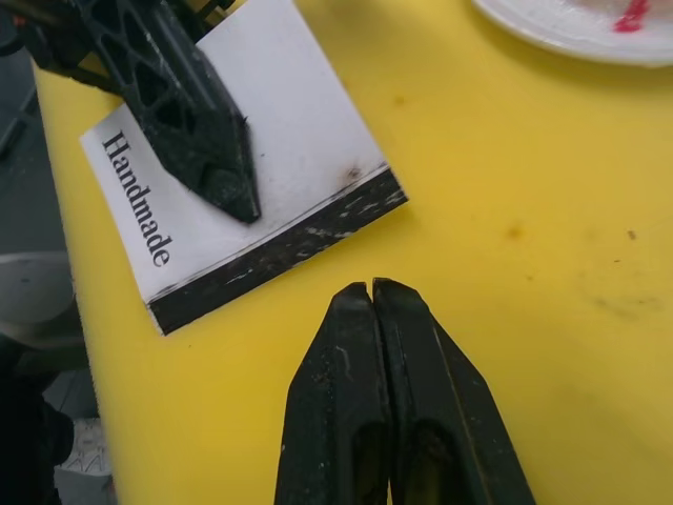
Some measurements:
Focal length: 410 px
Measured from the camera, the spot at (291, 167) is 4.6in away.
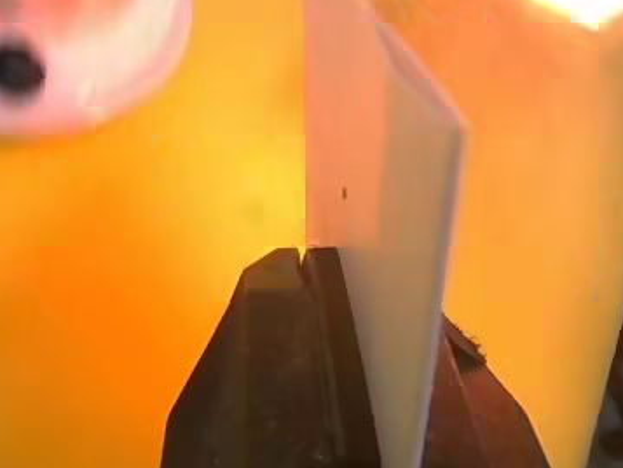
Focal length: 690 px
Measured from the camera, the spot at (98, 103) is 6.5in away.
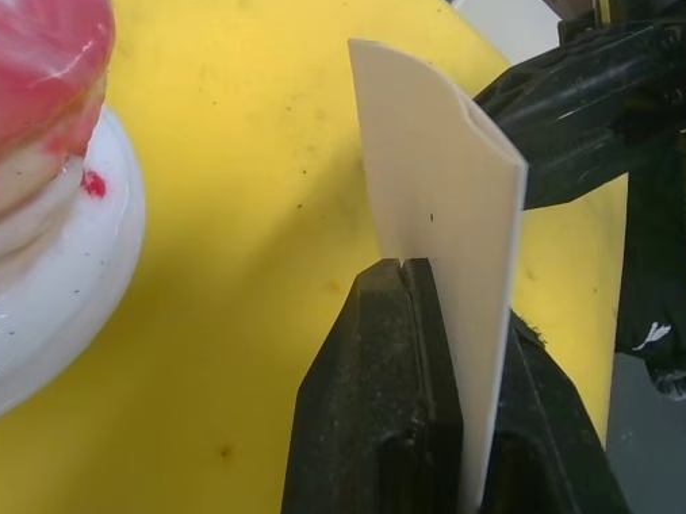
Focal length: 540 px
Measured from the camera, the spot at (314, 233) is 7.3in away.
